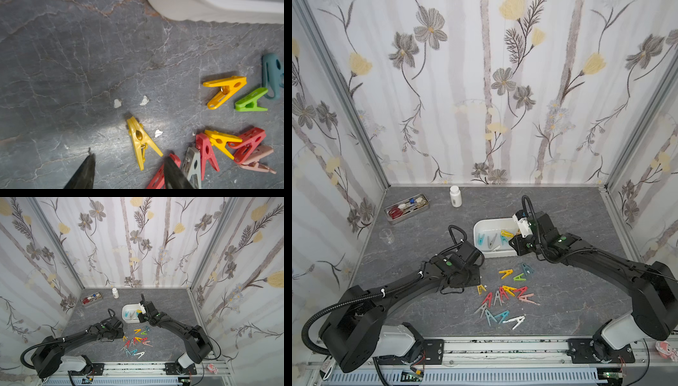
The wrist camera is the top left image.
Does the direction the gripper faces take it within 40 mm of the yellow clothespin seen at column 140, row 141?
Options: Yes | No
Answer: Yes
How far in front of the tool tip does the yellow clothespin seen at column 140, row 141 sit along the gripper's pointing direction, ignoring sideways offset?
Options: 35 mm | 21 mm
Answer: 35 mm
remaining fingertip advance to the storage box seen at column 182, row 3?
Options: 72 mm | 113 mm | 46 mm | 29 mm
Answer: 46 mm
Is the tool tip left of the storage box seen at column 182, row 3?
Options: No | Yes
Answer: Yes
